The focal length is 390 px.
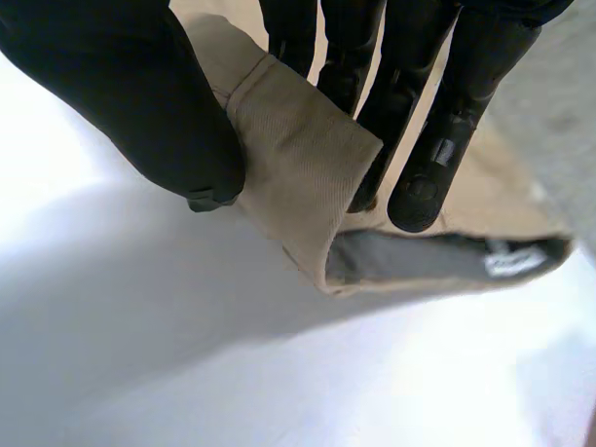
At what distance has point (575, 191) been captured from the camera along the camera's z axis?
53.5 cm

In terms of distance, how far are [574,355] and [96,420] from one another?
37.8 cm

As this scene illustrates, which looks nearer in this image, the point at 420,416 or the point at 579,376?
the point at 420,416

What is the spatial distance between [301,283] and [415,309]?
85mm

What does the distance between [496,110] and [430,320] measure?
468mm

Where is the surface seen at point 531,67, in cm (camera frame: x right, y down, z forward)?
(33.0, -22.1, 53.9)

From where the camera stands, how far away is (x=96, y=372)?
0.407 ft

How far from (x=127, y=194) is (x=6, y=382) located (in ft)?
0.257

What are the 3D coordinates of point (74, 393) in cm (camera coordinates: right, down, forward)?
(-6.9, 5.3, 11.8)

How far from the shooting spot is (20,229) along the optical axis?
13.0cm

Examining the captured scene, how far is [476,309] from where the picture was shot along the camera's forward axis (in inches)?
10.92

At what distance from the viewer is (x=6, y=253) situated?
4.90 inches

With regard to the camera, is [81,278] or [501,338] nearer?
[81,278]

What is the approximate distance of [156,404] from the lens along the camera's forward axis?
0.425 feet

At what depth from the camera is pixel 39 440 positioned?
108mm

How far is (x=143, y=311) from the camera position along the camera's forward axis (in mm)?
142

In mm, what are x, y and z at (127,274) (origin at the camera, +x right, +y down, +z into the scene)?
(-65, 19, 144)

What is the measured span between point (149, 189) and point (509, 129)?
573 millimetres

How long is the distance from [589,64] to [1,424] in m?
0.660

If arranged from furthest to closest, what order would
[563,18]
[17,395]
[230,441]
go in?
[563,18] → [230,441] → [17,395]

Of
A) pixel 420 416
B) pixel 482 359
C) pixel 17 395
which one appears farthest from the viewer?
pixel 482 359

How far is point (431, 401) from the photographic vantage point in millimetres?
206

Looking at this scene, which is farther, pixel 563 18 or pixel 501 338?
pixel 563 18
